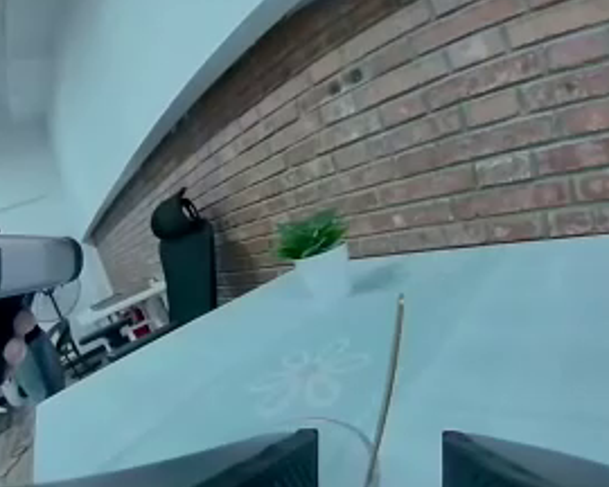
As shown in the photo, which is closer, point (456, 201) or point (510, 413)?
point (510, 413)

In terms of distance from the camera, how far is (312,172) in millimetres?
945

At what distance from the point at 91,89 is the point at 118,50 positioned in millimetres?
637

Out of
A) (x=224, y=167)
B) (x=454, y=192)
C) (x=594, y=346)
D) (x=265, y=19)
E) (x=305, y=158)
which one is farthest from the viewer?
(x=224, y=167)

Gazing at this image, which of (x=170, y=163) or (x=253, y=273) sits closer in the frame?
(x=253, y=273)

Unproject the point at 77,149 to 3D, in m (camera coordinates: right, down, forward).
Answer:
(-1.814, -0.742, 2.556)

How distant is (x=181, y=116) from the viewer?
4.311 feet

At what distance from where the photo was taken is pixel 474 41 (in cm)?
53.0

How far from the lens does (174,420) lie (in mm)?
390

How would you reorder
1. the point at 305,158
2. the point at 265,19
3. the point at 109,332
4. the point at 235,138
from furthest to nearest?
the point at 109,332 > the point at 235,138 > the point at 305,158 > the point at 265,19

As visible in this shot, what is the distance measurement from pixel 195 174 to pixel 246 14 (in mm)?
813

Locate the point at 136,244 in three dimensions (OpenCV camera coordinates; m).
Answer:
(-1.201, -0.001, 2.415)

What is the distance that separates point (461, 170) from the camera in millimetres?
627

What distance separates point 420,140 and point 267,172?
552 millimetres

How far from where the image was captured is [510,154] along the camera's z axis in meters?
0.543

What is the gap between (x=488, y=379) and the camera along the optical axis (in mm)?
259

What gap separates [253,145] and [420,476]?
1054 millimetres

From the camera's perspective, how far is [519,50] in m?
0.476

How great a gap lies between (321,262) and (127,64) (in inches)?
54.82

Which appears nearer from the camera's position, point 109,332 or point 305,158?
point 305,158

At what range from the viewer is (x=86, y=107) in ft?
6.771

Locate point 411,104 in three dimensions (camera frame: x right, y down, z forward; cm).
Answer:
(21.4, -29.5, 66.6)

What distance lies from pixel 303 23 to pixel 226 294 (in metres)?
1.178
